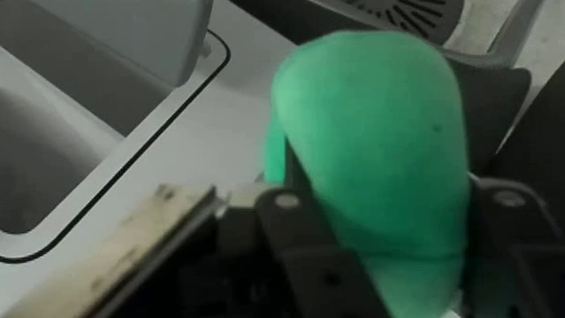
Measured in 3D, the distance from the green ball seen at column 378, row 108 to point column 240, row 204 is 34 mm.
Comparing point column 355, row 28 with the green ball seen at column 378, row 108, the object at greater depth is point column 355, row 28.
Of point column 519, row 42 and point column 240, row 204, the more distant from the viewpoint is point column 519, row 42.
Point column 184, row 116 has a depth from the camera of 366 mm.
Point column 99, row 128 appears at a camera distance of 353 mm.
